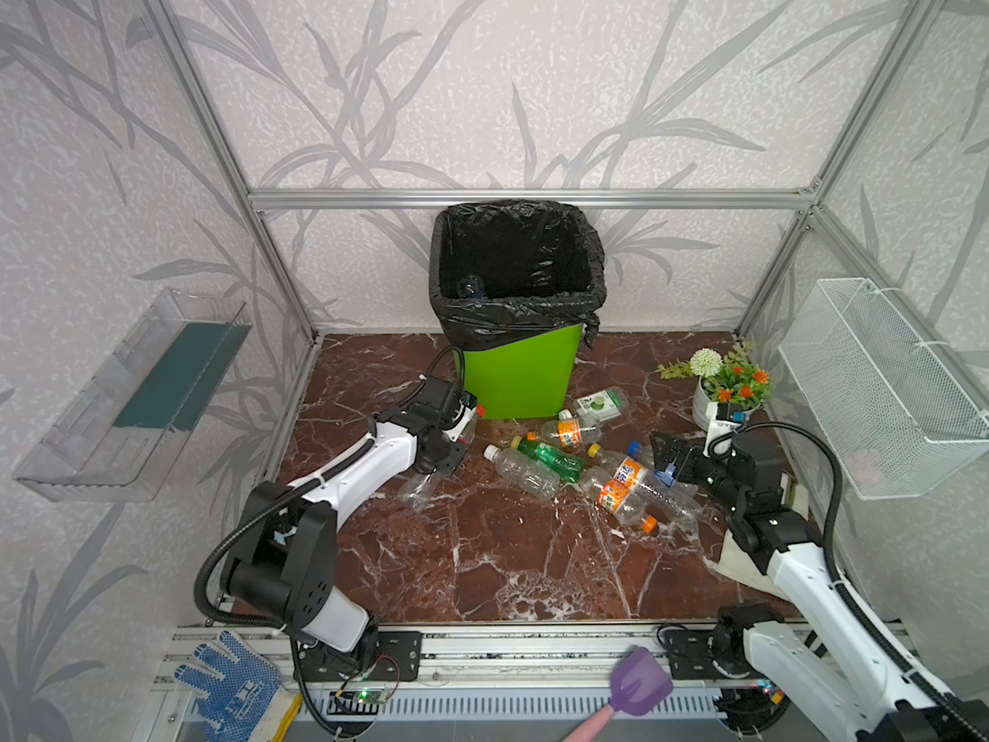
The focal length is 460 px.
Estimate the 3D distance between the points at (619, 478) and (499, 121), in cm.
73.8
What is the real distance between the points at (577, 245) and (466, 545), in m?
0.619
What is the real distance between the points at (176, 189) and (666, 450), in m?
0.950
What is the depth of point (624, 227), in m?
1.058
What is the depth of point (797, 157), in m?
0.928
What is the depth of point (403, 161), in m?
0.933
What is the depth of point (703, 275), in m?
1.165
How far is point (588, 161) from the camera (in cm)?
93.8
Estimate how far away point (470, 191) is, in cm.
97.5
